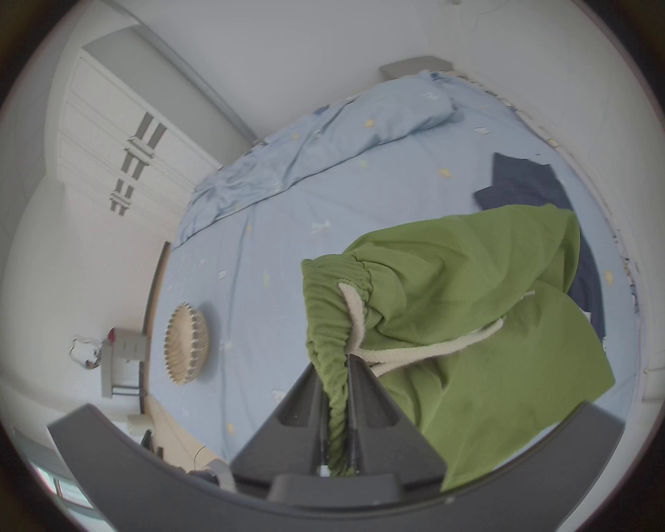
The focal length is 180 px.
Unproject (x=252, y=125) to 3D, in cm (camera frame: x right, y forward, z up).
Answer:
(-66.2, 119.0, 118.6)

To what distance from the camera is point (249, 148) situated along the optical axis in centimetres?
128.5

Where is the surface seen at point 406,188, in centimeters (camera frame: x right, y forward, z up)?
(17.4, 37.8, 18.1)

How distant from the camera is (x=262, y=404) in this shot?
1.107 feet

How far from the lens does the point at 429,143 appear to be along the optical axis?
1.293 ft

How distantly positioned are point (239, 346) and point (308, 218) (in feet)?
1.289

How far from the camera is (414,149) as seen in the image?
411 mm

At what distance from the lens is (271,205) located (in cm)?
58.3

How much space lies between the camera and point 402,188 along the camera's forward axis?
0.383 meters

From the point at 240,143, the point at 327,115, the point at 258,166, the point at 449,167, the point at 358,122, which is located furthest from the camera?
the point at 240,143

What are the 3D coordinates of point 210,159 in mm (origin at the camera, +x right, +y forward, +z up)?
(-817, 956, 721)

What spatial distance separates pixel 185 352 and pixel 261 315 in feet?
1.396

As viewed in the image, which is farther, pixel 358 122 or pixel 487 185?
pixel 358 122

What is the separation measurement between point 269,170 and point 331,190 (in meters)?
0.285

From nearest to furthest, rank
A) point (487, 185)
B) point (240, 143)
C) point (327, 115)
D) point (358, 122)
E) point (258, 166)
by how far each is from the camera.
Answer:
point (487, 185) → point (358, 122) → point (327, 115) → point (258, 166) → point (240, 143)

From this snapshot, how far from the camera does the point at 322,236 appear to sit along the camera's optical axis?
1.415ft

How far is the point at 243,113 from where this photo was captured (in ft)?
3.542

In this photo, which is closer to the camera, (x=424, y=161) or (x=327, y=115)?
(x=424, y=161)

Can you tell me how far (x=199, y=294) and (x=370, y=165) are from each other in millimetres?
756

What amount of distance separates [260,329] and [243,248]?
11.33 inches

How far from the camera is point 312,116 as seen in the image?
0.593 m

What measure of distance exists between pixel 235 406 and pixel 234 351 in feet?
0.492

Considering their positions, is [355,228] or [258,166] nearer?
[355,228]
